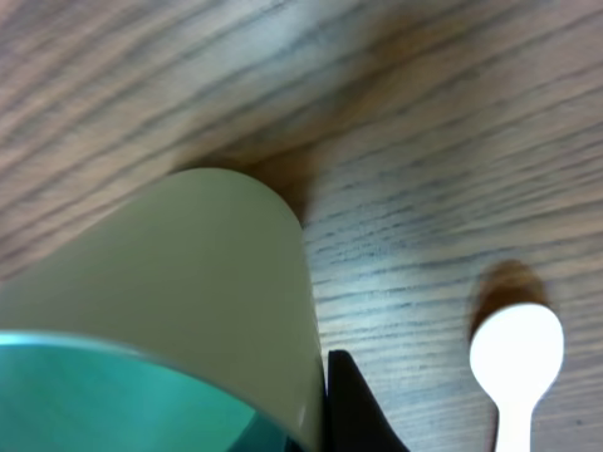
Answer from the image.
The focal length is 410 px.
<question>How much more remote from the camera is the spot at x=533, y=166 than the spot at x=103, y=270? (Unit: inches) Digits only.</question>
<answer>2.2</answer>
<question>What's the depth to the spot at x=361, y=325? (Unit: inches) Digits only.</question>
<answer>6.5</answer>
<question>what's the real distance the spot at x=509, y=237 to the spot at x=361, y=325
(Unit: inches) Digits only.</question>
<answer>2.6</answer>
<question>Which is the far one, the spot at x=405, y=391 or the spot at x=212, y=21?</question>
<answer>spot at x=405, y=391</answer>
<question>Give the depth of the spot at x=398, y=240 relative to the camera. (Unit: inches) Digits only.</question>
<answer>5.7</answer>
<question>distance camera the spot at x=509, y=237
(Unit: inches) Digits only.</question>
<answer>5.4</answer>
